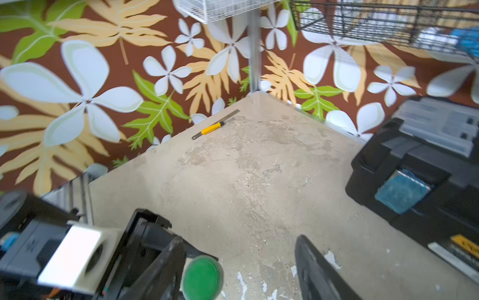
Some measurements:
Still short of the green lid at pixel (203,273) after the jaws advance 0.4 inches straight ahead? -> Yes.
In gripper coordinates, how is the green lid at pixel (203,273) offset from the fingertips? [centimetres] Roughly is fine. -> left 3; down 6; forward 2
